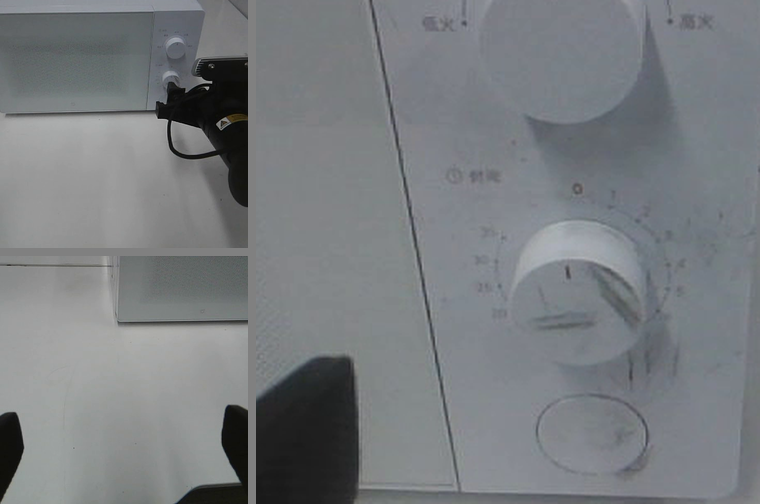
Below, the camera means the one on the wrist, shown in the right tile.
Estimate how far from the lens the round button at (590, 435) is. Around 26.3 cm.
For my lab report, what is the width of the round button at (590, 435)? Around 3.5 cm.
